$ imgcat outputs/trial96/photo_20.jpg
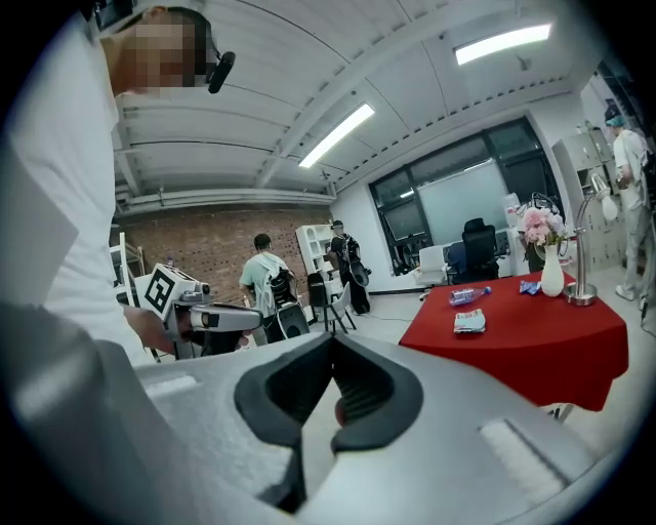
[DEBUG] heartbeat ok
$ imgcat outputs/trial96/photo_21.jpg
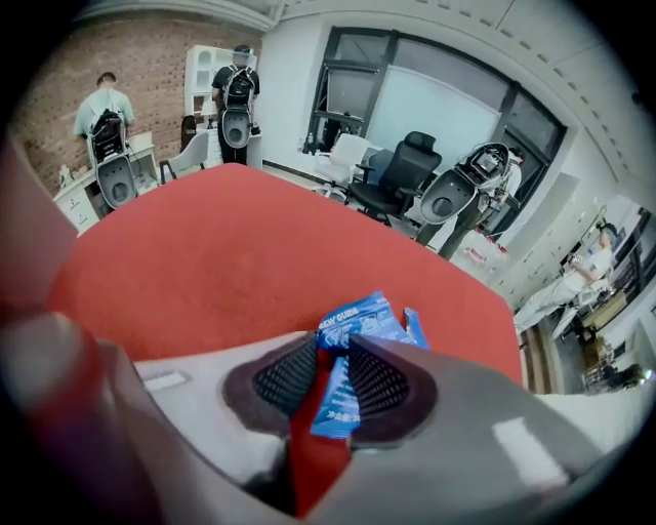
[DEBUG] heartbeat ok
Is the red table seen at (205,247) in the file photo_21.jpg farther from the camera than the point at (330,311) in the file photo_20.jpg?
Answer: nope
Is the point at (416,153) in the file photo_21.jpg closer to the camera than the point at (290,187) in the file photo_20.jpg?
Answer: yep
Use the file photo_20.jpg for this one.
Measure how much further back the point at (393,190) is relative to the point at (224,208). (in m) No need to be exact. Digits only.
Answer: 1.0
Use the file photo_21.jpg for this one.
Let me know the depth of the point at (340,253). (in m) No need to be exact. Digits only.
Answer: 0.2
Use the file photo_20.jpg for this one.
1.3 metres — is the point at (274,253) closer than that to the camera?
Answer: nope
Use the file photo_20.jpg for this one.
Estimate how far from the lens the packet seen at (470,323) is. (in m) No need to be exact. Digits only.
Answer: 0.4
